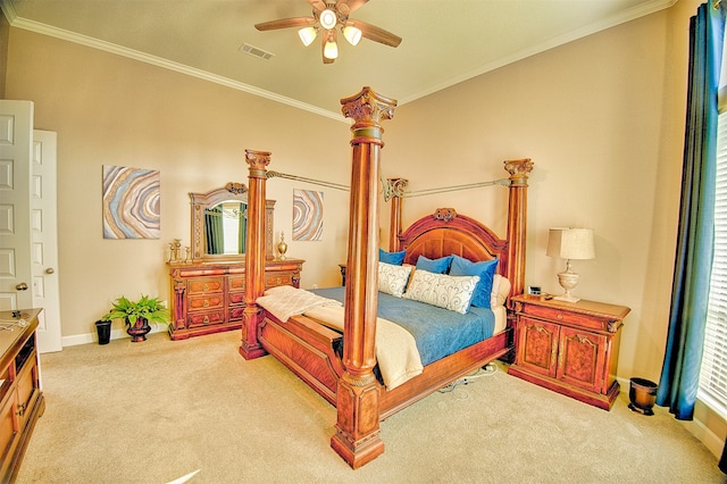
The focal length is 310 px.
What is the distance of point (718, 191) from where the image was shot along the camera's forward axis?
2.23m

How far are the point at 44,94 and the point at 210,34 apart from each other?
191cm

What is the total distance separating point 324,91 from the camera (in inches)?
185

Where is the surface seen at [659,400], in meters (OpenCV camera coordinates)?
(2.27, 1.22, 2.40)

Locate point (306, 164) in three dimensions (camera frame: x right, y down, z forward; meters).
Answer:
(-0.98, -1.33, 5.32)

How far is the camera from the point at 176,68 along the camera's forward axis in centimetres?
403

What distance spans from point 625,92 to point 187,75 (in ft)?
16.4

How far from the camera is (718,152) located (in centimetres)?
226

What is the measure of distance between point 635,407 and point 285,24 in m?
4.27

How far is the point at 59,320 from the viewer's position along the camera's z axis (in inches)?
134

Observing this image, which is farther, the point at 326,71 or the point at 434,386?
the point at 326,71

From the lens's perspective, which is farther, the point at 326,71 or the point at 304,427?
the point at 326,71

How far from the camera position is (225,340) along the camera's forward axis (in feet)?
12.6

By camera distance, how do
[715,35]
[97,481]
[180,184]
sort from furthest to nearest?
[180,184] → [715,35] → [97,481]

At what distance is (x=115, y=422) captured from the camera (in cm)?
223

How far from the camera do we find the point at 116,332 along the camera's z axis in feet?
12.5

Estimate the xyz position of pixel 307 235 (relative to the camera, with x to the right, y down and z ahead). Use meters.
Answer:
(-0.96, -0.11, 5.30)

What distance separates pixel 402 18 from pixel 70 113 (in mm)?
3763

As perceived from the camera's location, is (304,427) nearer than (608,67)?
Yes

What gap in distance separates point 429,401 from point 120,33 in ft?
16.0

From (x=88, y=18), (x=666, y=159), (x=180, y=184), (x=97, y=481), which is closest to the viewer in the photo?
(x=97, y=481)

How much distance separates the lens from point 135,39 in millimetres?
3488

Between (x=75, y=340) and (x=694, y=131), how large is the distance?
20.2ft
